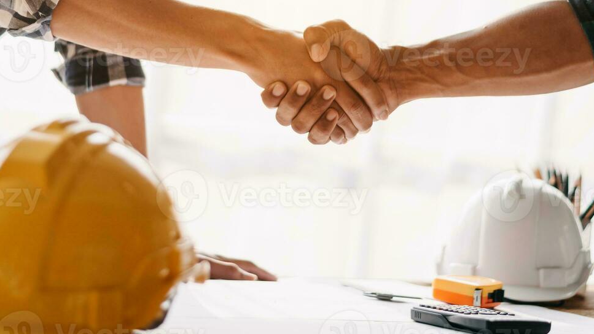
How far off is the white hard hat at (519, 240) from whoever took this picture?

154.9 cm

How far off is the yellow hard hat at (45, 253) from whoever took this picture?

89.2 cm

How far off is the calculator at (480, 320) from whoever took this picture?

112.9 cm

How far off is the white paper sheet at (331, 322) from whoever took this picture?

113.7 cm

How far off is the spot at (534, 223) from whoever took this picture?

155.7 cm

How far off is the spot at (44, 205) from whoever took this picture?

89.9 cm

